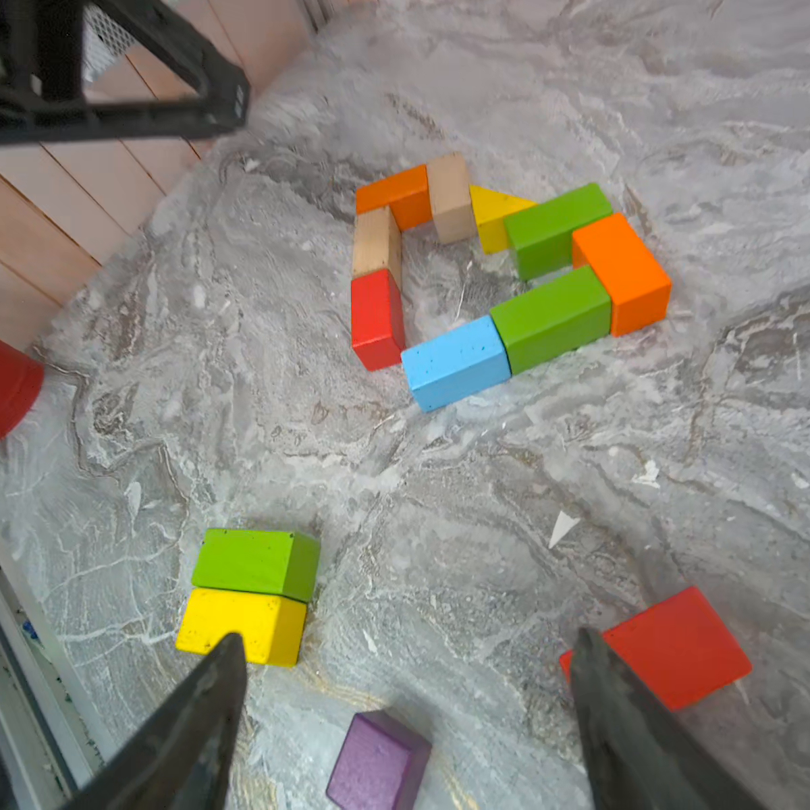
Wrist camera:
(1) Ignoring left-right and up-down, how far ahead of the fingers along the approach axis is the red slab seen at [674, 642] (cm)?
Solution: 5.0 centimetres
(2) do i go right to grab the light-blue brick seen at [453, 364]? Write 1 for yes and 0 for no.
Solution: 1
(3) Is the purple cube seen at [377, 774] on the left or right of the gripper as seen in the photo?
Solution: left
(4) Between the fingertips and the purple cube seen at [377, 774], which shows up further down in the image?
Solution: the purple cube seen at [377, 774]
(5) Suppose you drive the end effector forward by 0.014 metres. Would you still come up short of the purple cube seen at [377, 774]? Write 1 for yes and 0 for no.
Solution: 1
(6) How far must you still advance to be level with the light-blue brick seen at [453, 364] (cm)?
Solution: 17.8 centimetres
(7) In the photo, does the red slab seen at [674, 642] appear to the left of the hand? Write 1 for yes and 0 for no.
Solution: 0
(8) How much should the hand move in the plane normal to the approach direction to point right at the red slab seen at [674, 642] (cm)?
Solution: 9.6 centimetres right / 6.2 centimetres down
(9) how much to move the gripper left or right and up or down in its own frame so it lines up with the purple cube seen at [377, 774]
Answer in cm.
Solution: 1.4 centimetres left / 11.5 centimetres down
